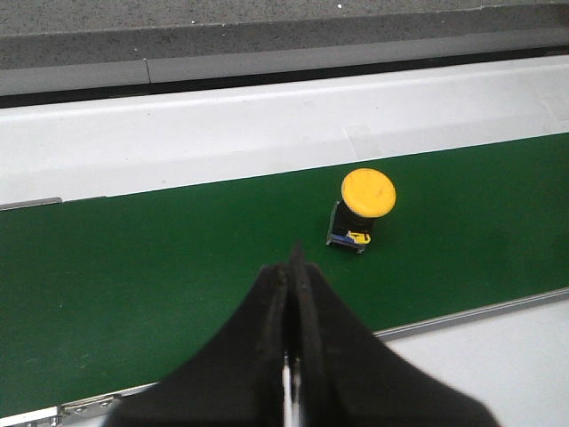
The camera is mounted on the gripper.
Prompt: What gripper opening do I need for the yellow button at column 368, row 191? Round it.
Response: around 4 centimetres

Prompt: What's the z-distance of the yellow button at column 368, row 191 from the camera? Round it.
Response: around 30 centimetres

